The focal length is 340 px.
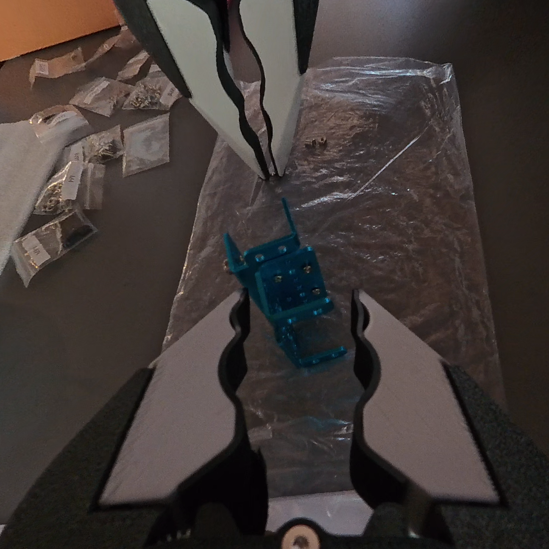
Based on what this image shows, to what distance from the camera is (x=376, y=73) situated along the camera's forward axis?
280 millimetres

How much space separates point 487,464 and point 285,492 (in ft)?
0.35

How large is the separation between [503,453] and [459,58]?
11.55 inches

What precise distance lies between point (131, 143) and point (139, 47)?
0.14m

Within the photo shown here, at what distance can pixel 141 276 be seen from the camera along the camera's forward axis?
231 mm

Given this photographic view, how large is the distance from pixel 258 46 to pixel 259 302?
12.4cm

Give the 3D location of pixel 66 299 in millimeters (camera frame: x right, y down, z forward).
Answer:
(-134, 20, 237)

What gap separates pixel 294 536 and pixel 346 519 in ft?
0.34

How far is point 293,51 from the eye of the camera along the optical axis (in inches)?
7.33

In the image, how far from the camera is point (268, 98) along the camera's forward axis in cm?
20.1

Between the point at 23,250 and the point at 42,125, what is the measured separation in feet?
0.42

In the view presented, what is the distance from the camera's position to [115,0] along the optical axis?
177 mm

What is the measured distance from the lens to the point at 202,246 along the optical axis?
23.0cm

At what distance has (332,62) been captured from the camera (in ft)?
0.98

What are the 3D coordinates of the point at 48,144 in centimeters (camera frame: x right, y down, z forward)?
(-18.7, -10.3, 32.8)

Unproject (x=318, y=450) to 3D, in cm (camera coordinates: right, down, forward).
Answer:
(2.1, 8.2, 14.6)

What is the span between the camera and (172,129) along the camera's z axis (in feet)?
1.00

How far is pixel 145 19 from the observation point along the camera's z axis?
0.594ft
